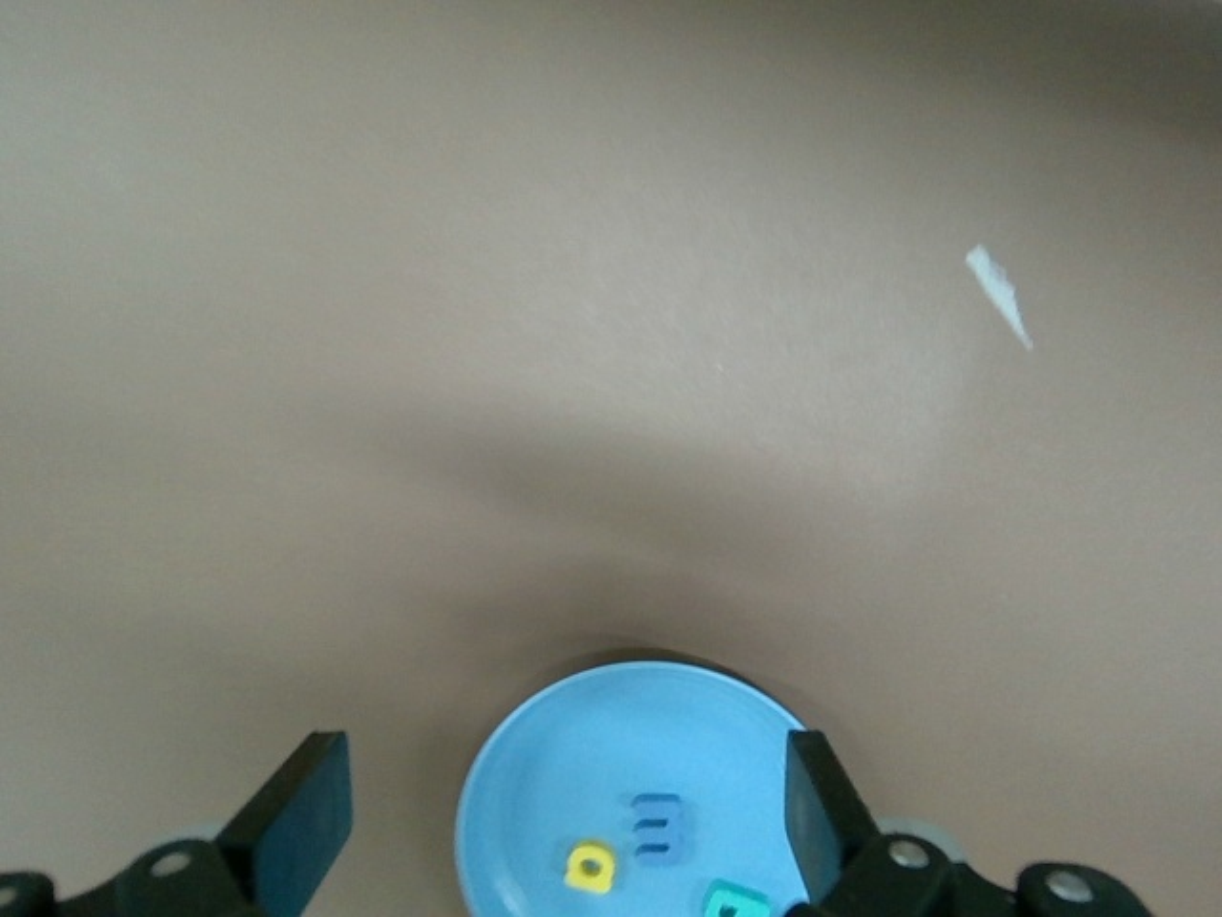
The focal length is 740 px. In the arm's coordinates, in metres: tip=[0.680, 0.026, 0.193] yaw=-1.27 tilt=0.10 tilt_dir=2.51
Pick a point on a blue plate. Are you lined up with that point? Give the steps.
Blue plate: at (642, 763)
Where the gripper would land: (628, 533)
Gap right in the picture: about 0.005 m
Gap up in the picture: about -0.118 m
Picture right, in the arm's axes = (cos(yaw), sin(yaw)) = (cos(-1.27), sin(-1.27)) = (0.296, -0.955)
Picture up, in the arm's axes = (-sin(yaw), cos(yaw)) = (0.955, 0.296)
Move = gap right * picture right + gap up * picture up = 0.005 * (0.296, -0.955) + (-0.118) * (0.955, 0.296) = (-0.111, -0.040) m
Target = tip + move = (0.680, 0.026) + (-0.111, -0.040) = (0.569, -0.014) m
Length of the move = sqrt((-0.111)^2 + (-0.040)^2) = 0.118 m
Lined up (within 0.02 m)? 0.118 >= 0.02, so no
